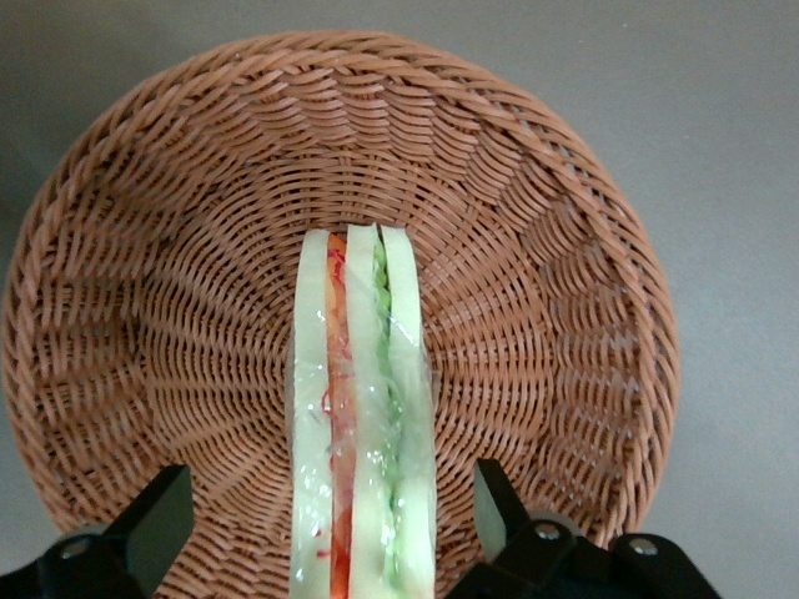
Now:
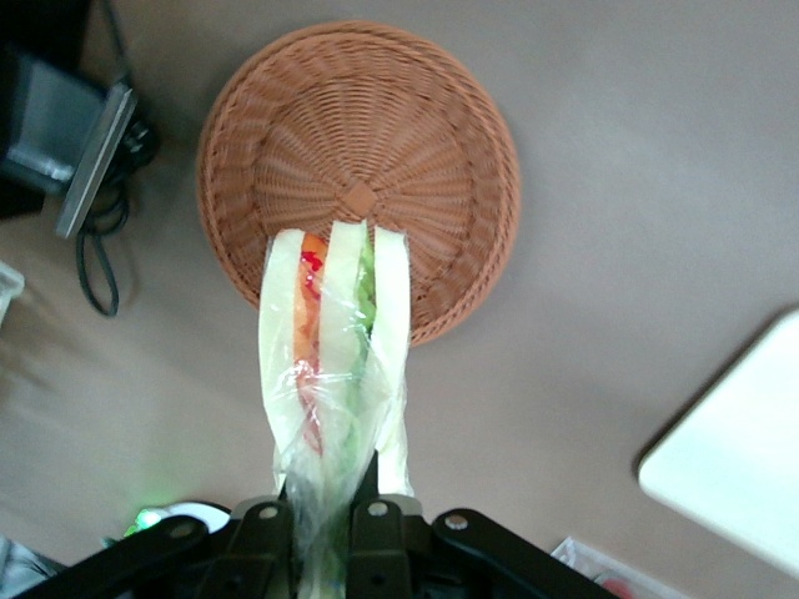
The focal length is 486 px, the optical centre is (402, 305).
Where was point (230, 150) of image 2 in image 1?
[96, 248]
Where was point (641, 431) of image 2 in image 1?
out of view
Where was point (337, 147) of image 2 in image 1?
hidden
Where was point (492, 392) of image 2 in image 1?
out of view
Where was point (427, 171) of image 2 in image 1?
[474, 338]
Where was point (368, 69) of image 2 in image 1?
[390, 138]
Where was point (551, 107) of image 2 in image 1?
[710, 254]
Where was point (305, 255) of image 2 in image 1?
moved
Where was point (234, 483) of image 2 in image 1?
out of view
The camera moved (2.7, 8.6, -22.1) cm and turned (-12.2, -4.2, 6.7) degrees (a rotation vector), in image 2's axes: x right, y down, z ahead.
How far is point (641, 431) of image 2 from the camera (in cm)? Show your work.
Same point in image 1: out of view, so can't triangulate
Depth by eye ≈ 54.9 cm
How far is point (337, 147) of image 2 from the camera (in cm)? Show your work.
Same point in image 1: hidden, so can't triangulate
Depth by eye ≈ 45.3 cm
